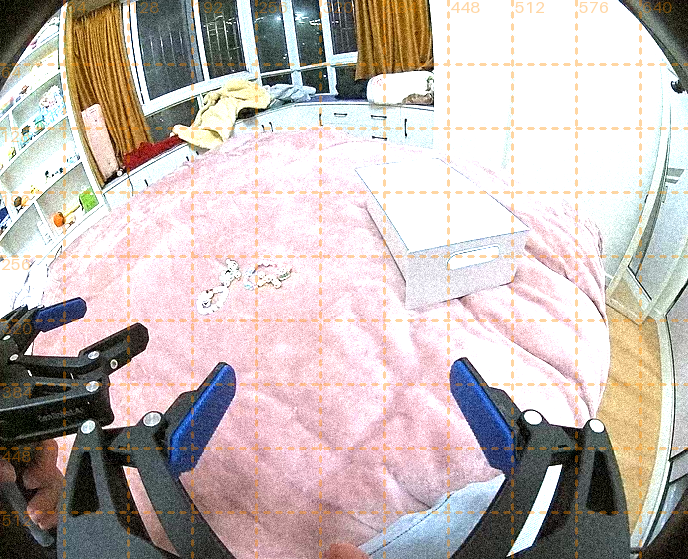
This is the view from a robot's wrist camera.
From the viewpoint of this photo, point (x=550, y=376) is 21 centimetres away.
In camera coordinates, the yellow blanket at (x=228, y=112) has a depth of 160 centimetres.
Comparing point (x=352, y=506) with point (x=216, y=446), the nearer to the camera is point (x=352, y=506).
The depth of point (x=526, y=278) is 34 centimetres.
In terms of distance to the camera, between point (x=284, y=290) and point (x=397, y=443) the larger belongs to point (x=284, y=290).
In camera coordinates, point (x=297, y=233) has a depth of 51 centimetres.
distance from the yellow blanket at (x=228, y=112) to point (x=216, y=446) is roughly 220 centimetres
